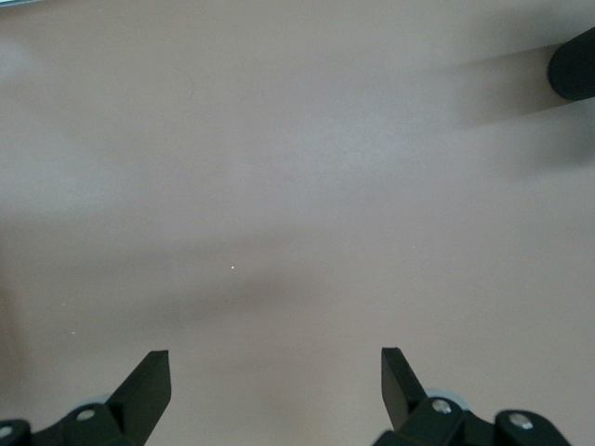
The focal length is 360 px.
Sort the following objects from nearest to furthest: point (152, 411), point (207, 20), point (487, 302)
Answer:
point (152, 411)
point (207, 20)
point (487, 302)

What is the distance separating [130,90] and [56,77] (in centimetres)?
12.6

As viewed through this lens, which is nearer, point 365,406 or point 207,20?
point 207,20

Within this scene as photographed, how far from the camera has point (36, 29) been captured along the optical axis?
581 millimetres

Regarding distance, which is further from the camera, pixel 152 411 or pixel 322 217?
pixel 322 217

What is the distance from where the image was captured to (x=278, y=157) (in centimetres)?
59.8

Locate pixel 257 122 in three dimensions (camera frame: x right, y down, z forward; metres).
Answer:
(-0.069, -0.168, 0.591)

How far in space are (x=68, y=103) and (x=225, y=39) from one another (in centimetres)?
28.4

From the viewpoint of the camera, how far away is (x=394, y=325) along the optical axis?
0.630m

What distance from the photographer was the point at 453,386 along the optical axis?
641 mm

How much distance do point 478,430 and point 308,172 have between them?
1.708 feet

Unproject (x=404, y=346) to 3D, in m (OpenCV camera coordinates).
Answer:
(0.186, 0.215, 0.634)

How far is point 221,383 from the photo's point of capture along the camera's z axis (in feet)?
2.131

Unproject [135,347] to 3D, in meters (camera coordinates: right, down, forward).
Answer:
(-0.297, 0.221, 0.644)

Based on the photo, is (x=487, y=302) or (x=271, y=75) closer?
(x=271, y=75)

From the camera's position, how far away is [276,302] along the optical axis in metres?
0.629

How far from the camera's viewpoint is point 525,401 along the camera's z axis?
64.2 centimetres

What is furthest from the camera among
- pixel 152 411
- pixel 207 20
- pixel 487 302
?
pixel 487 302

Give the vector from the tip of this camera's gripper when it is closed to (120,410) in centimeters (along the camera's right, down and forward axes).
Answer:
(-4.7, 0.0, -5.0)

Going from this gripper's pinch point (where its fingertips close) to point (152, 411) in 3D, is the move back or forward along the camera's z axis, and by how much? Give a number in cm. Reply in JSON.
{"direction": "back", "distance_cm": 2.9}

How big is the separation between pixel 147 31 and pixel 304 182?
0.353 m

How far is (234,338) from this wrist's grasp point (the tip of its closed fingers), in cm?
50.7

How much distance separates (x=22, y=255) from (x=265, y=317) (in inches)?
17.36

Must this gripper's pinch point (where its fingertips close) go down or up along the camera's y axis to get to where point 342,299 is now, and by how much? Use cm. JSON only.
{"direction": "down", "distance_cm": 7.1}

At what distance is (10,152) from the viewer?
0.606m

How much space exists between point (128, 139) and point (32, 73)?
0.623 ft

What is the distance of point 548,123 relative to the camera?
581 millimetres
